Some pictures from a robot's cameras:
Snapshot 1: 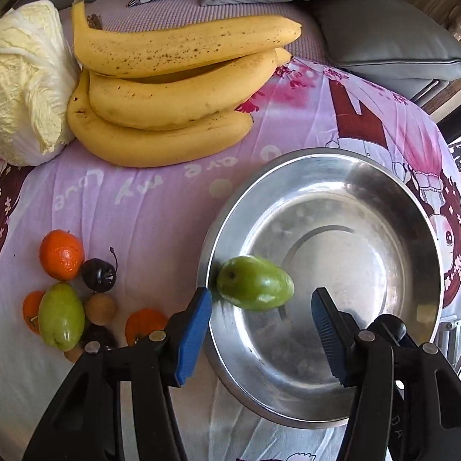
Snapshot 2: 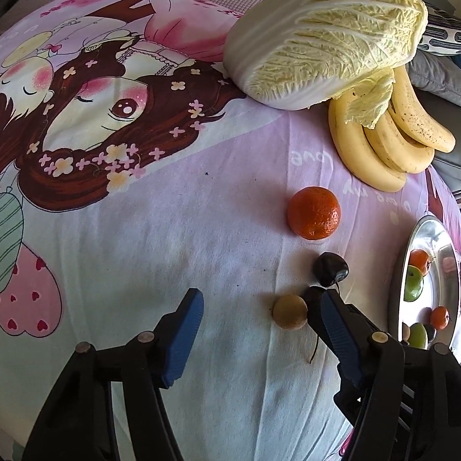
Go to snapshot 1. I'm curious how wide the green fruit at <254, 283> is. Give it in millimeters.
Close to 34 millimetres.
